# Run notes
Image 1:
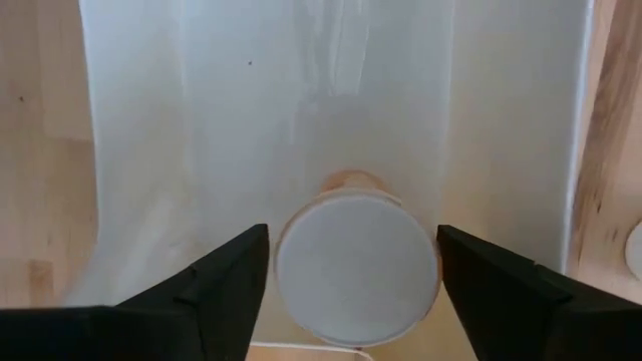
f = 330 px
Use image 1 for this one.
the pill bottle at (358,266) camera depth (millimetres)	83
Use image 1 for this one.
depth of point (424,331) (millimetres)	163
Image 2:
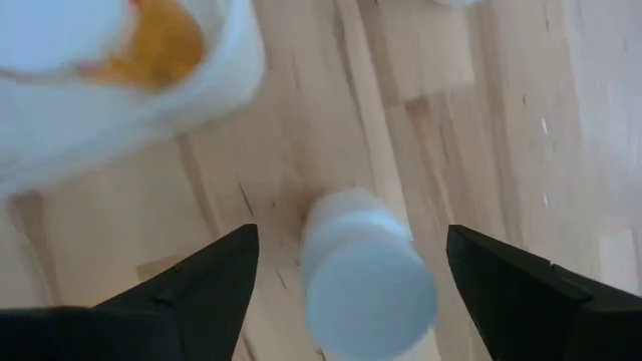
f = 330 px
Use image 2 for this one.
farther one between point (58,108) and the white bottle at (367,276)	point (58,108)
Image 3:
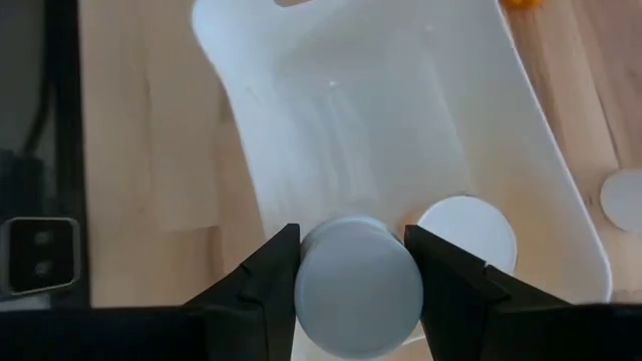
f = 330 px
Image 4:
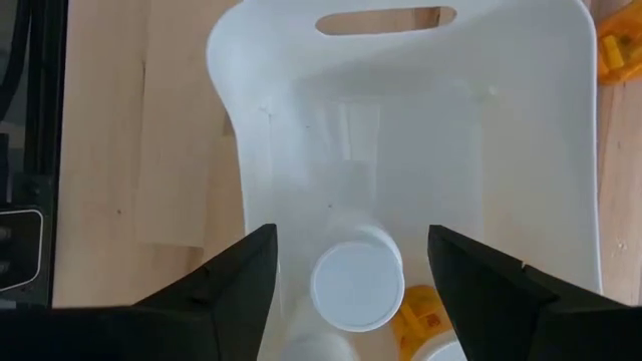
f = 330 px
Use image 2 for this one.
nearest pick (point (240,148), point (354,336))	point (354,336)
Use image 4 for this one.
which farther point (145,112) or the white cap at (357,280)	point (145,112)
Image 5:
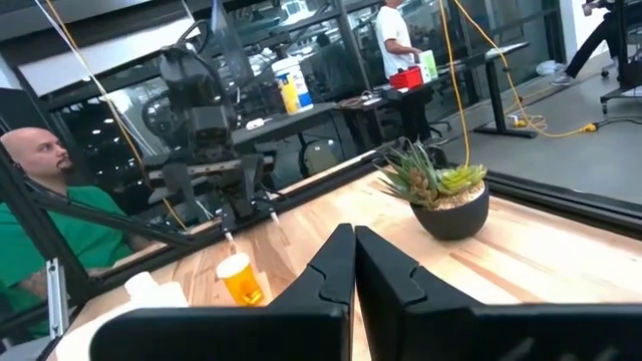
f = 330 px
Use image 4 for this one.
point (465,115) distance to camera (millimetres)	193
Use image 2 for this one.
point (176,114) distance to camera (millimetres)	145
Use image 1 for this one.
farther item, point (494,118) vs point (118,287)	point (118,287)
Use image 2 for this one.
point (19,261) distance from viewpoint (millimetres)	152
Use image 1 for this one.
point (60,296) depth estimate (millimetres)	177
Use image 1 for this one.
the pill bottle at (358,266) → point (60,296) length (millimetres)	186
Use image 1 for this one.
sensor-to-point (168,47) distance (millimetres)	152
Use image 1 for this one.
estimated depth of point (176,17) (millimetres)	150
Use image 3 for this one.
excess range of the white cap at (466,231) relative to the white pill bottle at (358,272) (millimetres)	57
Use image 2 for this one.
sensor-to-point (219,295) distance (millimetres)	76
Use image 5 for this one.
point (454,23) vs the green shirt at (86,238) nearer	green shirt at (86,238)
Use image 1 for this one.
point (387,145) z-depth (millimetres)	151
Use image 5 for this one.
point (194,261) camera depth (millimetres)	670
